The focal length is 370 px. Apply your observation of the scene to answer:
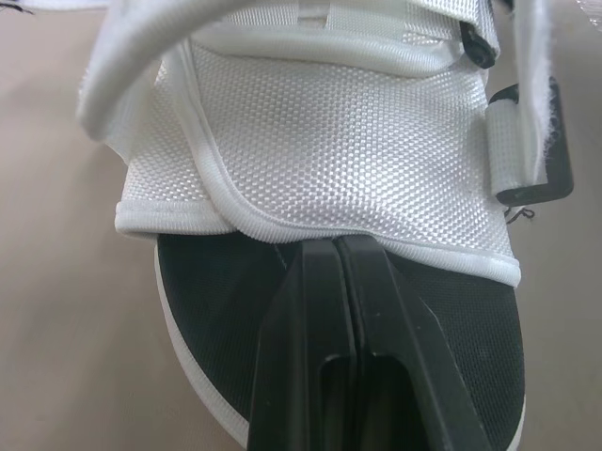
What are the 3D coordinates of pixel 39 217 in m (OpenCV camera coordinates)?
(-0.085, -0.001, 0.119)

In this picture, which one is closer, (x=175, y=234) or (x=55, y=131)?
(x=175, y=234)

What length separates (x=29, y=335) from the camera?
3.84 inches

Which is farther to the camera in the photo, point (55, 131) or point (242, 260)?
point (55, 131)

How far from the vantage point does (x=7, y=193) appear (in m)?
0.124

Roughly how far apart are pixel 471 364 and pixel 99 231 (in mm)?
113

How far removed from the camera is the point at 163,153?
0.098m

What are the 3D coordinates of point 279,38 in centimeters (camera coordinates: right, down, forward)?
(-0.6, -4.9, 9.9)

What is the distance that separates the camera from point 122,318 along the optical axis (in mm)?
100

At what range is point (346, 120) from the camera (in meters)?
0.098

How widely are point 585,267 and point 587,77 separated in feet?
0.440

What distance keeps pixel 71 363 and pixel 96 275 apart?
0.024 metres

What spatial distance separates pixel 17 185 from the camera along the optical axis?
12.7 centimetres

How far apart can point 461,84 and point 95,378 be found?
0.435ft

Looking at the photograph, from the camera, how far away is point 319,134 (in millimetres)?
95

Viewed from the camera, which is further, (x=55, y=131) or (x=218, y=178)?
(x=55, y=131)

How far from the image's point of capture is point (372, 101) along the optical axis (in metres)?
0.103

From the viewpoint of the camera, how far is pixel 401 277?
0.229ft

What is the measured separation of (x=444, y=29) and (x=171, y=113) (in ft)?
0.275

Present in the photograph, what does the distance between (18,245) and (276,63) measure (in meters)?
0.096

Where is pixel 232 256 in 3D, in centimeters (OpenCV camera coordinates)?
(-1.7, 0.8, 9.0)
